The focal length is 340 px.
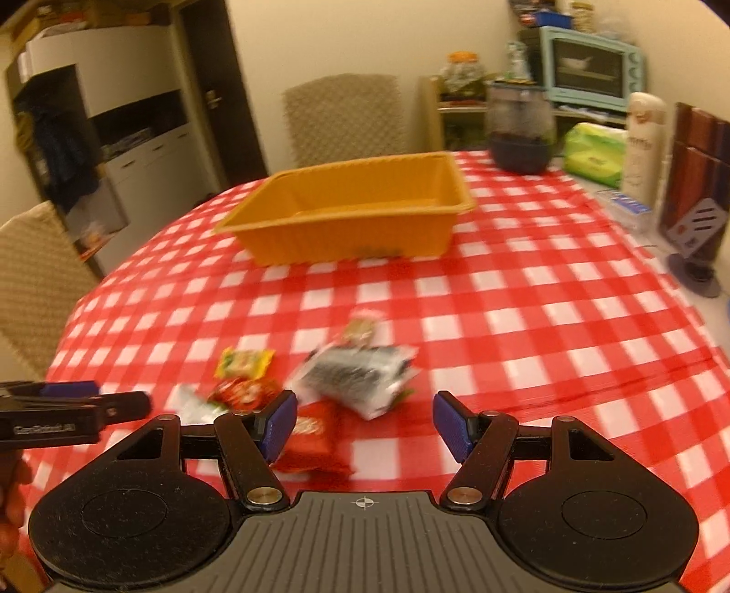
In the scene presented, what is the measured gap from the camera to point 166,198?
7.479 feet

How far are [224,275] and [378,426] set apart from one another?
279 mm

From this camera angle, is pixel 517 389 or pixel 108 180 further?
pixel 108 180

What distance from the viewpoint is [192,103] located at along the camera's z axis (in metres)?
2.384

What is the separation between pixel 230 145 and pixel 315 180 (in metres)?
2.985

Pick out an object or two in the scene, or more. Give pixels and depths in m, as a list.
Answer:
- empty orange tray (347, 228): 0.323 m
- grey-black packet (361, 379): 0.200 m
- yellow packet (244, 363): 0.259 m

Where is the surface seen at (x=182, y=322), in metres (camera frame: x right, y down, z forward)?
(-0.197, 0.008, 0.333)

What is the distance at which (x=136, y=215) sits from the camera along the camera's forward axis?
1959 millimetres

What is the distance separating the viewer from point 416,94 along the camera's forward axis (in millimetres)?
1171

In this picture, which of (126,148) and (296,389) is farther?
(126,148)

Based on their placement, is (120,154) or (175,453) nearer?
(175,453)

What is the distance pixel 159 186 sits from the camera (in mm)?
2176

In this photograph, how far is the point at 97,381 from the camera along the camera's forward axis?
0.282m

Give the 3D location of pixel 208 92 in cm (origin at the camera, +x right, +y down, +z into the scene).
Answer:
(-144.9, -208.1, 244.0)

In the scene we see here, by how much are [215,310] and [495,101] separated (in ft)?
1.750

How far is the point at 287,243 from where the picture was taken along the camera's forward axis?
34.6cm

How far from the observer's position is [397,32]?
3.295ft

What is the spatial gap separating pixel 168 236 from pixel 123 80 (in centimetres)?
236.0
